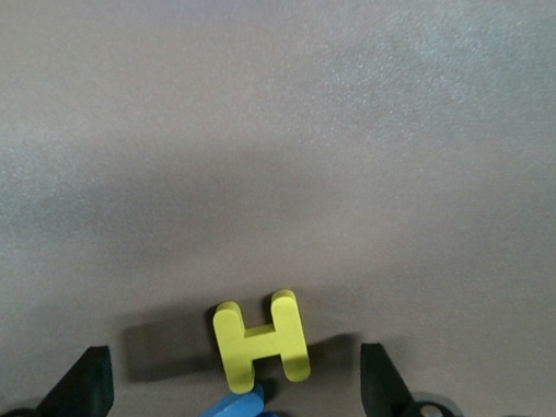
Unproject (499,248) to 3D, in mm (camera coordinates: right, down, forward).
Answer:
(80, 15, 155)

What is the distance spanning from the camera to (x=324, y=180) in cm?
14.8

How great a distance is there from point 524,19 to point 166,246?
0.15 m

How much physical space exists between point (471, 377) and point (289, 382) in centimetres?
6.9

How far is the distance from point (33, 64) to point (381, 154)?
0.401ft

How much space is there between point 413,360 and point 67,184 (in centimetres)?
14.0

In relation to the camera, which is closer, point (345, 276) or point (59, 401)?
point (59, 401)

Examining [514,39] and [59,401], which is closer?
[59,401]

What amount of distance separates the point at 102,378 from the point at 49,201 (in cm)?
6.3

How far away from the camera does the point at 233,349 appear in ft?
0.48

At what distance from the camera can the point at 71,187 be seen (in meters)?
0.14

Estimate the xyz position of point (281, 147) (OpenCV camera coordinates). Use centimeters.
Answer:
(0.1, -2.1, 14.6)

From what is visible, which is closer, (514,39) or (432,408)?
(432,408)

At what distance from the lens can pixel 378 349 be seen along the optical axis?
142 mm

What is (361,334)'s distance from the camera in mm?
158

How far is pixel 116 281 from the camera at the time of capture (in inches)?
5.91

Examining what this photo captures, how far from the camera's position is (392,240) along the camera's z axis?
6.01 inches

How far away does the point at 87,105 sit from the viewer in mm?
140

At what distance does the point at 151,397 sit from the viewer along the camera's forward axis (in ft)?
0.52

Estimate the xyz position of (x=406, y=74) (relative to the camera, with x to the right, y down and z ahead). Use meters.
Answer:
(0.044, -0.046, 0.144)

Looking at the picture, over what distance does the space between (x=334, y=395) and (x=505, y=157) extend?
0.350ft
